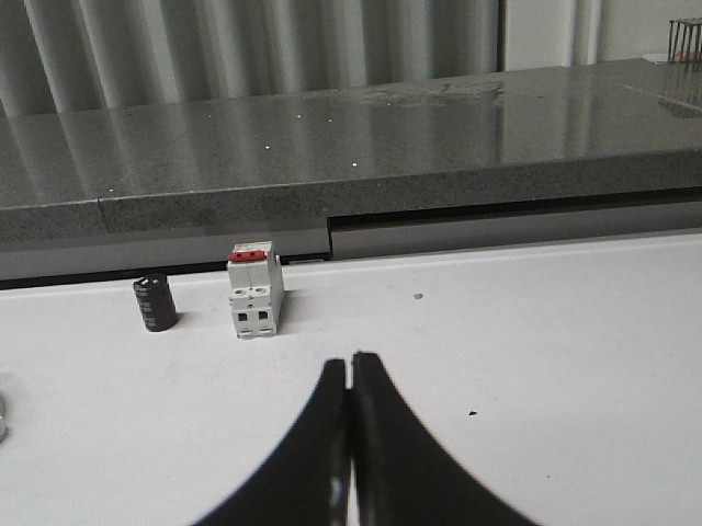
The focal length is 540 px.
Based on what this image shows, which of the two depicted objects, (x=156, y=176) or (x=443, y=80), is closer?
(x=156, y=176)

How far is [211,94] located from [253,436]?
884mm

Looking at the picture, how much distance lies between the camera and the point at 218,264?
59.9 cm

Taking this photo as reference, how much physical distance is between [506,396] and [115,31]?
1001mm

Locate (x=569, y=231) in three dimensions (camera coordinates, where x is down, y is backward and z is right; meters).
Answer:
(-0.020, -0.588, 0.241)

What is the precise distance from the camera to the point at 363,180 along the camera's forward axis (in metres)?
0.542

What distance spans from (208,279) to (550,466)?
1.273ft

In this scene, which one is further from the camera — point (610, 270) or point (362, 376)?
point (610, 270)

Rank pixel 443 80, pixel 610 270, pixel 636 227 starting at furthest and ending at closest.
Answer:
1. pixel 443 80
2. pixel 636 227
3. pixel 610 270

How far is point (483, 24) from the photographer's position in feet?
3.370

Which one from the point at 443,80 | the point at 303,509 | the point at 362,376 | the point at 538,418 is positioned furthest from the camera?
the point at 443,80

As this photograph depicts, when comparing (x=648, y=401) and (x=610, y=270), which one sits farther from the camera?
(x=610, y=270)

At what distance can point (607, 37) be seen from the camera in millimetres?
1036

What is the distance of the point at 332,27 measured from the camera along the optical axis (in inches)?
40.53

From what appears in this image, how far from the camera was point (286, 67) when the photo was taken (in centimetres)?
104.7

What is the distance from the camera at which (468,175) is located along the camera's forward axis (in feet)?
1.767

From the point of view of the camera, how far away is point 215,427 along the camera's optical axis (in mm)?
380

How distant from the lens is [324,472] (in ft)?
0.235

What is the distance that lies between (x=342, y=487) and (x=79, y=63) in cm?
119.7

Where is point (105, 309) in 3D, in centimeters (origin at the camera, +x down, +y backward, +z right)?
(6.0, -54.7, -24.3)

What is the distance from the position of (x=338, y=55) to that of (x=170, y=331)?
0.725 metres

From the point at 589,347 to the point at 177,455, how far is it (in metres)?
0.312

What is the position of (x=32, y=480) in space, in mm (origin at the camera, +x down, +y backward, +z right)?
(149, -353, -204)
